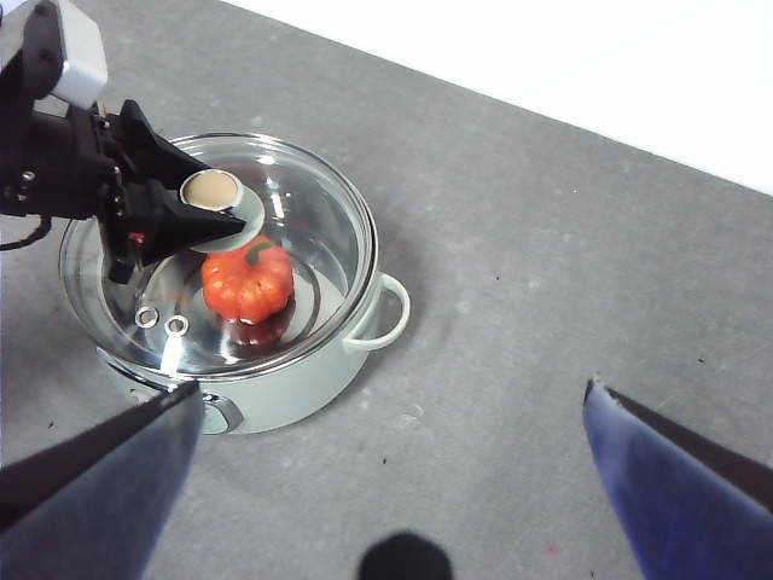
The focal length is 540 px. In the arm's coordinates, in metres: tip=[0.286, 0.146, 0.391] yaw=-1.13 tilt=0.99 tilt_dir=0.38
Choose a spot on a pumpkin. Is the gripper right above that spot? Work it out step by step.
Pumpkin: at (248, 282)
Where the gripper would land: below the image
Gap right in the image ≈ -0.096 m
Gap up in the image ≈ 0.211 m
Image right, in the arm's axes = (cos(yaw), sin(yaw)) = (cos(-1.13), sin(-1.13)) = (0.427, -0.904)
Image up, in the arm's axes = (-sin(yaw), cos(yaw)) = (0.904, 0.427)
Move = gap right · image right + gap up · image up = -0.096 · (0.427, -0.904) + 0.211 · (0.904, 0.427) = (0.150, 0.177) m
Goal = tip + move = (0.286, 0.146) + (0.150, 0.177) = (0.436, 0.323) m
Length of the move = √(0.150² + 0.177²) = 0.232 m
Lined up (within 0.02 m)? 0.232 ≥ 0.02, so no
